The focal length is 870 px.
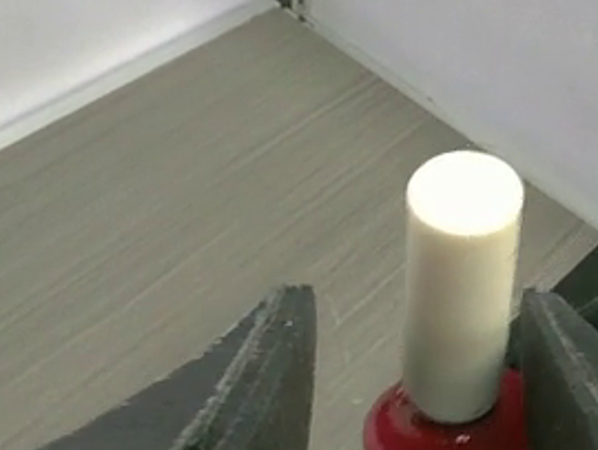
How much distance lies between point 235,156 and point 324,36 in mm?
199

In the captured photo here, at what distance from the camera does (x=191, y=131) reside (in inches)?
32.26

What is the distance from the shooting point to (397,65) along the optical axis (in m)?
0.889

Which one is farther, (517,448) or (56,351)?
(56,351)

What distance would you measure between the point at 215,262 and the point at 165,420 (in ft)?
2.083

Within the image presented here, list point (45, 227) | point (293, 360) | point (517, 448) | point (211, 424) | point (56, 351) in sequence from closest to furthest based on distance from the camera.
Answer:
1. point (211, 424)
2. point (293, 360)
3. point (517, 448)
4. point (56, 351)
5. point (45, 227)

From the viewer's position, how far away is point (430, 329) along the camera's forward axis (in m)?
0.123

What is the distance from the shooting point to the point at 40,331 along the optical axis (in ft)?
2.233

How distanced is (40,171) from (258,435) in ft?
2.369

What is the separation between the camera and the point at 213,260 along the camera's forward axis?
727 mm

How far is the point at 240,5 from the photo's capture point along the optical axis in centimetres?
94.8

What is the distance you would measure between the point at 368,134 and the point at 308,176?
8.1cm

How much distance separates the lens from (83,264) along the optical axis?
72.0cm

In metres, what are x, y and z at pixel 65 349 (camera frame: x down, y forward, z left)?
(0.090, 0.671, 0.168)

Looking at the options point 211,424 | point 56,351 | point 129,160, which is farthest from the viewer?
point 129,160

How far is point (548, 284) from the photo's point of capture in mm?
721

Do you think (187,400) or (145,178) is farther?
(145,178)

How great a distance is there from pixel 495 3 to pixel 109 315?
43.0cm

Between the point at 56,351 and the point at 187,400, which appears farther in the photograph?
the point at 56,351

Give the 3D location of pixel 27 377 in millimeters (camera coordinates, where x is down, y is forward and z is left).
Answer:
(108, 655, 189)

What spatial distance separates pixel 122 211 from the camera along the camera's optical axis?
756mm

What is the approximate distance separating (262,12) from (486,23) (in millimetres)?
258

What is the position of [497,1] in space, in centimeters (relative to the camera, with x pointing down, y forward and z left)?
(-20.5, 77.6, -18.1)
